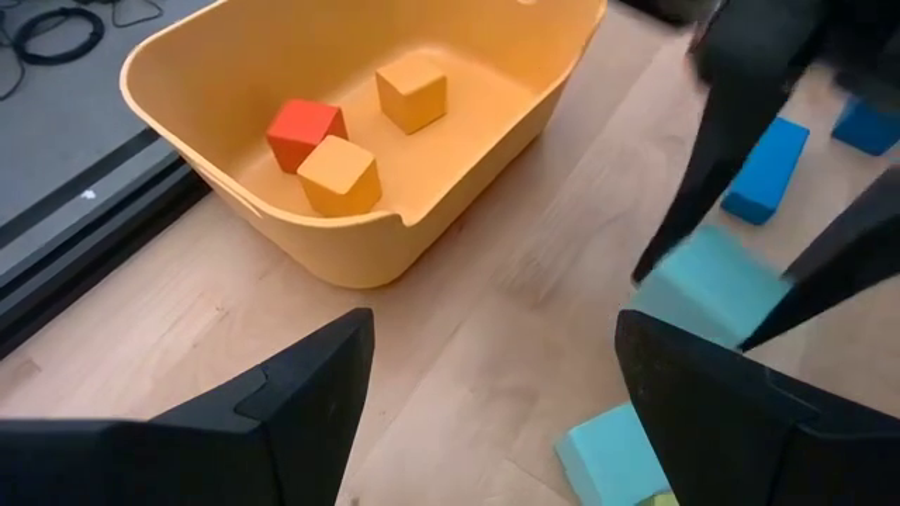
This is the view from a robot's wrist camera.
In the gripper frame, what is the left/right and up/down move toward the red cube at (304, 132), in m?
left by 0.088m, up by 0.036m
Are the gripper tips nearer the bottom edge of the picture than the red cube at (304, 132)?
yes
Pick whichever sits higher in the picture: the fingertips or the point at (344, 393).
the fingertips
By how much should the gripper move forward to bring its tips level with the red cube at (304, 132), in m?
about 0.146m
